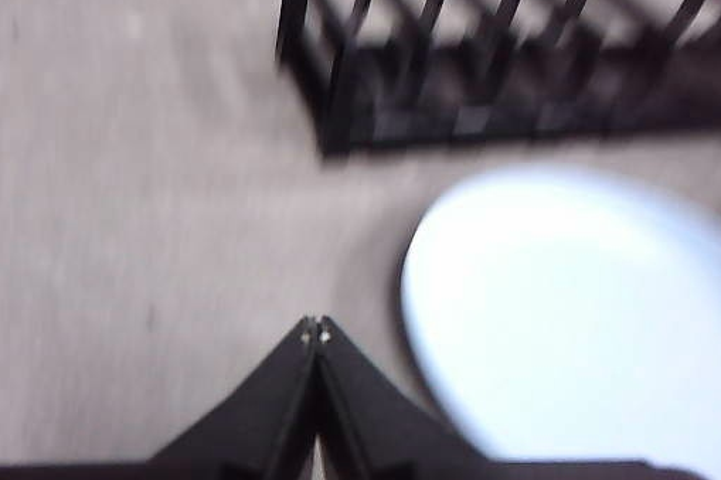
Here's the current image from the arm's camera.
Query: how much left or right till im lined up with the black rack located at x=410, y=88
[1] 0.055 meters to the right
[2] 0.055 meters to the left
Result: 1
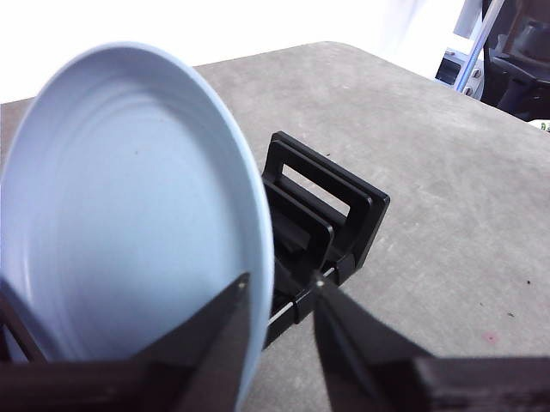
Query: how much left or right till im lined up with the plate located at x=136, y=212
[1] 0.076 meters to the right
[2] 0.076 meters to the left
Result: 2
